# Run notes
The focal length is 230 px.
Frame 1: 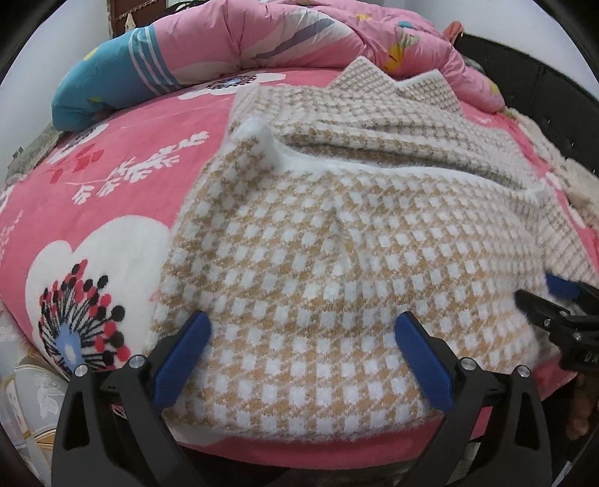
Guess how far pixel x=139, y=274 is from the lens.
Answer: 11.3 cm
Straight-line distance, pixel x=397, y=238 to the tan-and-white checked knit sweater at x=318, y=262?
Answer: 4.5 cm
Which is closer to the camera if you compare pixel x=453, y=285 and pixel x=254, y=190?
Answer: pixel x=453, y=285
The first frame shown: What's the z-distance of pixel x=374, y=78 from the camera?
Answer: 28.0 cm
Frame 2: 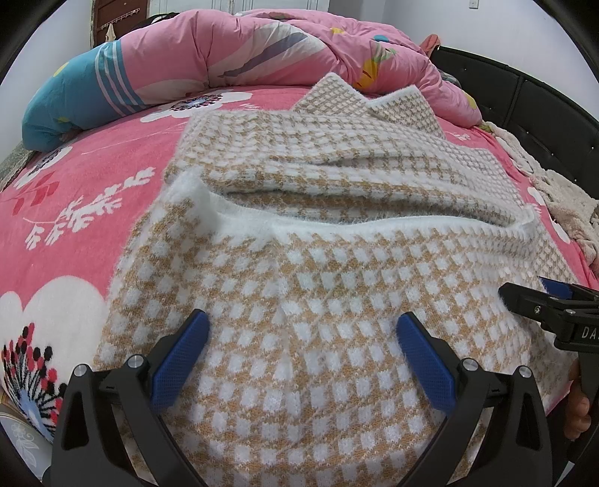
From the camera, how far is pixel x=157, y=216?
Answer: 10.0 cm
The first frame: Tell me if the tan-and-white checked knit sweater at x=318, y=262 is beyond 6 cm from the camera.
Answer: yes
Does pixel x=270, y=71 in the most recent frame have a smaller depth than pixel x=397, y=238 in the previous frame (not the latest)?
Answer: no
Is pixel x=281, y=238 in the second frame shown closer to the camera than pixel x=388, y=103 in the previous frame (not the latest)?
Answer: yes
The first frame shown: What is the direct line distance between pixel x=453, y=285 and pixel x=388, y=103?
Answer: 19.6 cm
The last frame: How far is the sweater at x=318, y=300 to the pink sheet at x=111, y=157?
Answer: 32.1 cm
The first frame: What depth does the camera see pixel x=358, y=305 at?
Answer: 10.1 cm
